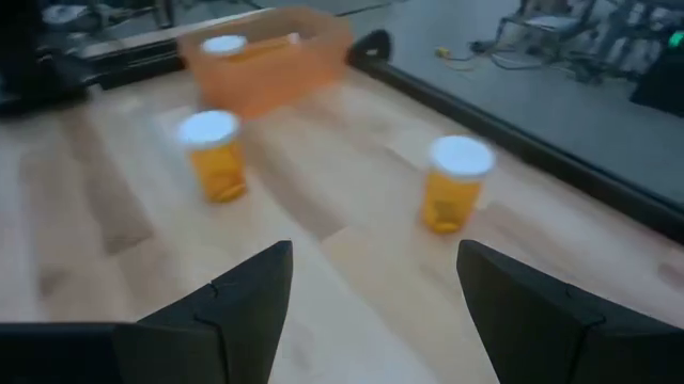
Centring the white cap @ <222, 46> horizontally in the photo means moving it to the right.
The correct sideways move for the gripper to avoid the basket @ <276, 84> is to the right.
